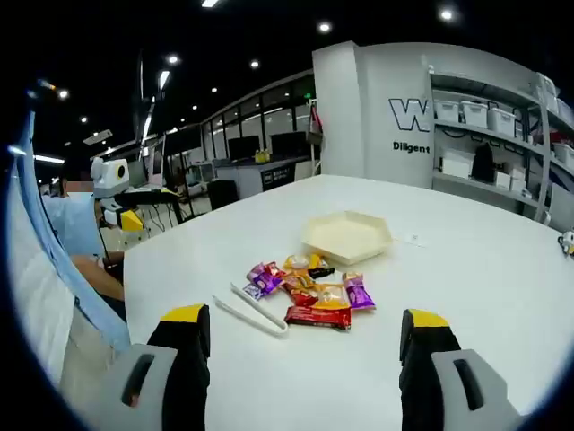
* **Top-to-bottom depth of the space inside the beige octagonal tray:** 2.6 cm
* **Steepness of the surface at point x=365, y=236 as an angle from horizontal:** 3 deg
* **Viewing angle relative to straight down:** 68 deg
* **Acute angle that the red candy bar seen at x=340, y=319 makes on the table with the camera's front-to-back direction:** 71 deg
